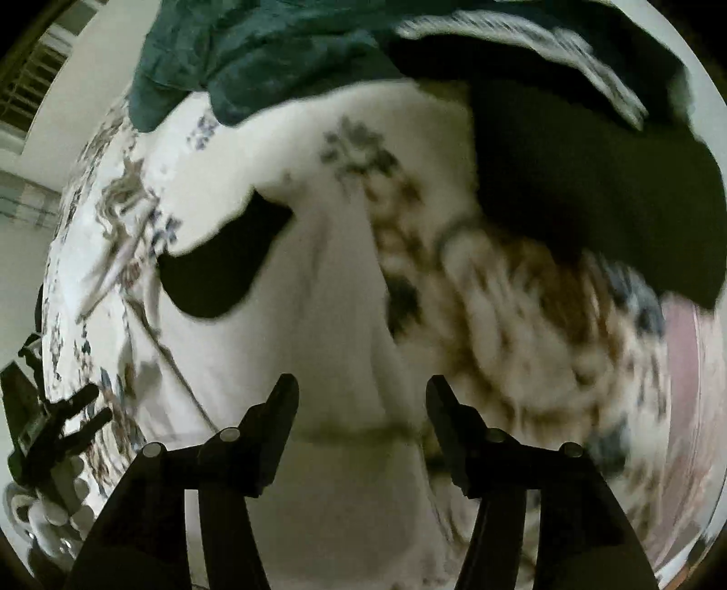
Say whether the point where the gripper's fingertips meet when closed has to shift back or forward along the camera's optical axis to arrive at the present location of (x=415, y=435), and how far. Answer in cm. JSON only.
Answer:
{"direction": "forward", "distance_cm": 7.1}

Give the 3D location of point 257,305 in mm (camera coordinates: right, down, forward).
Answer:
(-98, -1, 252)

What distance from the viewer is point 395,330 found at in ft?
0.72

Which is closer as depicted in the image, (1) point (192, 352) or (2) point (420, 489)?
(2) point (420, 489)

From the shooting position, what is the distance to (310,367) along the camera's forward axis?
0.758 ft

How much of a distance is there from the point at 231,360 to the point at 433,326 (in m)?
0.19

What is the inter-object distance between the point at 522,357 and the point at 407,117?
0.24 metres

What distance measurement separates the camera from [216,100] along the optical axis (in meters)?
0.30

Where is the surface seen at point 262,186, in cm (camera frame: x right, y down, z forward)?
(-10.7, -13.0, 26.8)

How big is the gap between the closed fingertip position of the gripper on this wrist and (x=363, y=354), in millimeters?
93

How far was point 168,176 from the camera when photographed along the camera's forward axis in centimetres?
33.0

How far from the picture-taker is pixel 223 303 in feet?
0.87

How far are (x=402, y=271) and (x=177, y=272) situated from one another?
27.0 cm

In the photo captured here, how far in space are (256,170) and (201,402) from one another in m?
0.27

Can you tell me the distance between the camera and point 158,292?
0.30 m

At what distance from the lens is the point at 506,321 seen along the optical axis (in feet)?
0.65

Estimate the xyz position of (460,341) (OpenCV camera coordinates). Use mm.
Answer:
(76, 26, 205)

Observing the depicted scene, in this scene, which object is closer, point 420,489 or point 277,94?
point 420,489

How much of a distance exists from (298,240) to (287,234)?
14 mm

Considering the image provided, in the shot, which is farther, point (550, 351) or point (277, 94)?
point (277, 94)

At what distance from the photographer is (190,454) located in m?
0.06

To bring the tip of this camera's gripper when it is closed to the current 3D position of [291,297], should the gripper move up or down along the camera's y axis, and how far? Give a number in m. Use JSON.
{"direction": "up", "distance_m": 0.044}

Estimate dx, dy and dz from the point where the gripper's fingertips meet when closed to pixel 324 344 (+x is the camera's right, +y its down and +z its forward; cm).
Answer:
(-3.2, -0.5, 10.1)

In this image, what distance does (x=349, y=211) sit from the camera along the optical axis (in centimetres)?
24.0

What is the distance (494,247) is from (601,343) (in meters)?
0.13
